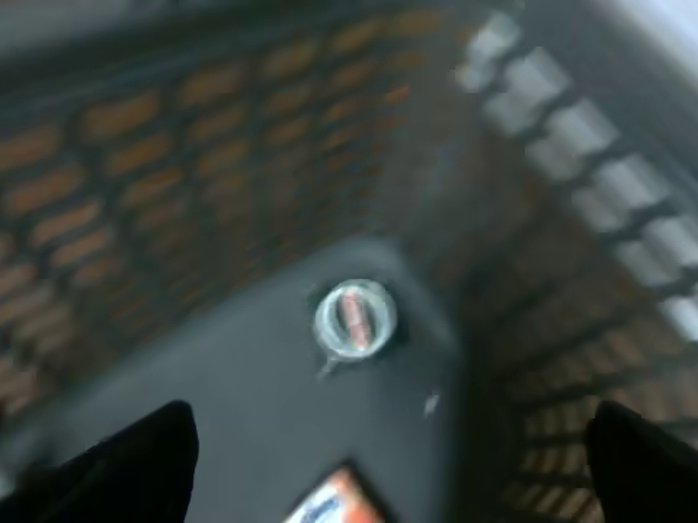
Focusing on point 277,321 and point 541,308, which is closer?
point 541,308

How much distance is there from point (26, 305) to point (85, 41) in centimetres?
13.0

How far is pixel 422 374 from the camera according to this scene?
1.212 feet

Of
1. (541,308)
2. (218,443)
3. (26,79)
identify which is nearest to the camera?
(26,79)

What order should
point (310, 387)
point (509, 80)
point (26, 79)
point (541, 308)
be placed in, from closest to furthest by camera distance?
point (26, 79), point (509, 80), point (541, 308), point (310, 387)

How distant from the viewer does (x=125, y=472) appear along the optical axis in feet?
0.258

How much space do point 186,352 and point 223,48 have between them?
229mm

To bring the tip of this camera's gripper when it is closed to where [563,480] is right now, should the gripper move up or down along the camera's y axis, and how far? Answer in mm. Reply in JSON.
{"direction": "down", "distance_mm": 96}

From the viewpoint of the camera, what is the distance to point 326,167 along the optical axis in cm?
29.9

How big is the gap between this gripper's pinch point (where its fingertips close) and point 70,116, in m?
0.156

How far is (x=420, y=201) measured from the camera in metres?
0.338

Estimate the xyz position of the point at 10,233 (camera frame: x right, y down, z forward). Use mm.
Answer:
(-131, -11, 194)

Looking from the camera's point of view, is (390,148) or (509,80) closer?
(509,80)

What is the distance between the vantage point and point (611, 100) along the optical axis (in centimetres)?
19.4

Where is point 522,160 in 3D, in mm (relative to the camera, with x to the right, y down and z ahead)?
(95, -55, 249)

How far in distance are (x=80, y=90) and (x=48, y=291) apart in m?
0.106

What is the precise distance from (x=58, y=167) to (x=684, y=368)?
295mm

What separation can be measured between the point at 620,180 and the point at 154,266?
0.242 meters

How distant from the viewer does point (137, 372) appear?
1.119 ft

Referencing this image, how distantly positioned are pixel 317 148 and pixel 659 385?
0.757ft

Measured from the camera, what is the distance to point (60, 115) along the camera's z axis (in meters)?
0.171

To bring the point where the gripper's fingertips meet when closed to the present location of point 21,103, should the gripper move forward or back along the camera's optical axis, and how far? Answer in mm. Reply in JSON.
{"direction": "forward", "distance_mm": 66}

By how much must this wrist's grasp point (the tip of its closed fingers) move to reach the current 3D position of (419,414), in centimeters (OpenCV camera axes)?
(4.7, 8.3, 26.2)

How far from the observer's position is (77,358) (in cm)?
28.9

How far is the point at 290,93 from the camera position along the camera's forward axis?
0.230 metres

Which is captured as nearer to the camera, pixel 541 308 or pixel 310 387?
pixel 541 308

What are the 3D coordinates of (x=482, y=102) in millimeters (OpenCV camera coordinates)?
(72, -86, 250)
